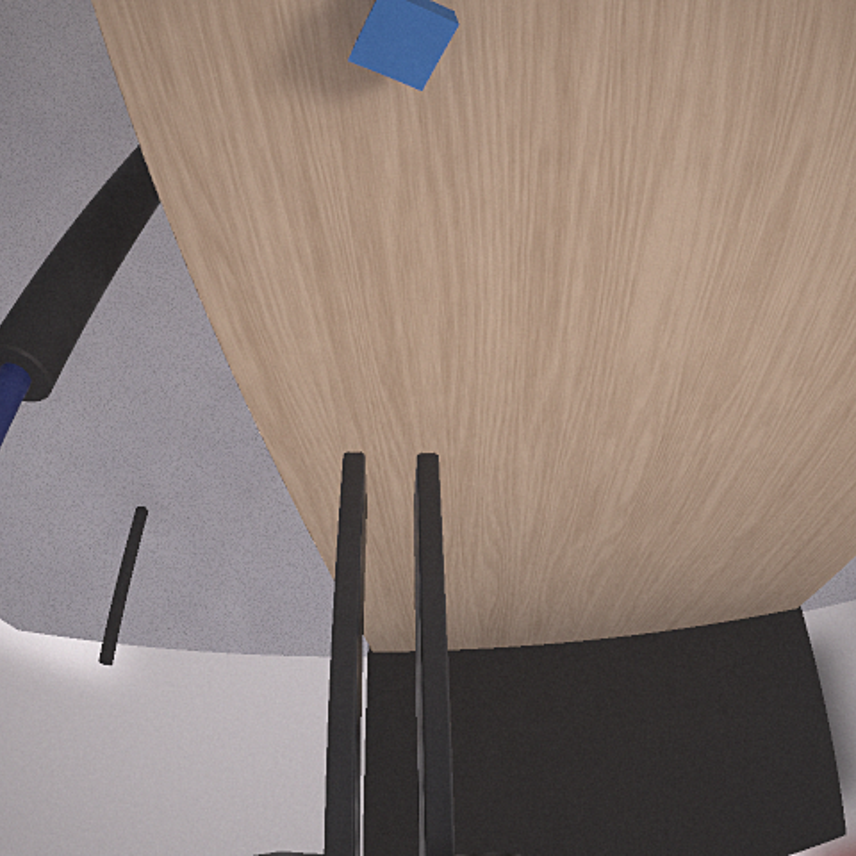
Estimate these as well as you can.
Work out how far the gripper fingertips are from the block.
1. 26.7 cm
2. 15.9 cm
1
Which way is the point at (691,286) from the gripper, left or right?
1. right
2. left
1
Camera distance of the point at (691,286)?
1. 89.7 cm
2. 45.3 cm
2
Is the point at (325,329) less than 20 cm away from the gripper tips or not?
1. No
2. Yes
1
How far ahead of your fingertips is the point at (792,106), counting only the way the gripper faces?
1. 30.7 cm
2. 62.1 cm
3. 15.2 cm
1
